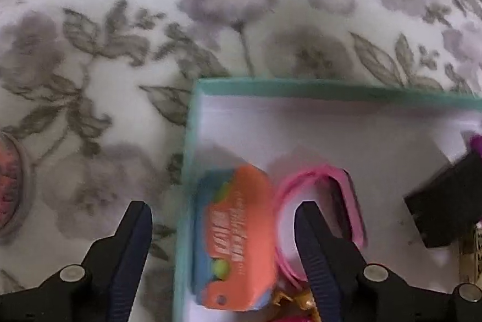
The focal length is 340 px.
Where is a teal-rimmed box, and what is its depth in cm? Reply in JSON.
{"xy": [331, 91], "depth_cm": 18.4}
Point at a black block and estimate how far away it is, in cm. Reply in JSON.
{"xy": [450, 206], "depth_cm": 15.1}
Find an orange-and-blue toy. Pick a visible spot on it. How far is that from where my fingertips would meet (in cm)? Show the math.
Where the fingertips would meet: at (220, 210), depth ≈ 13.1 cm
Orange-and-blue toy: at (232, 239), depth ≈ 14.8 cm
Ahead = object depth - fingertip depth = 14.8 - 13.1 = 1.7 cm
Right of the fingertips ≈ 0.6 cm
Down from the fingertips ≈ 1.9 cm
Distance = √(ahead² + right² + down²) = √(1.7² + 0.6² + 1.9²) = 2.6 cm
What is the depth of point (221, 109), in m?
0.20
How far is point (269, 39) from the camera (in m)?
0.22
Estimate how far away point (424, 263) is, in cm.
16.3
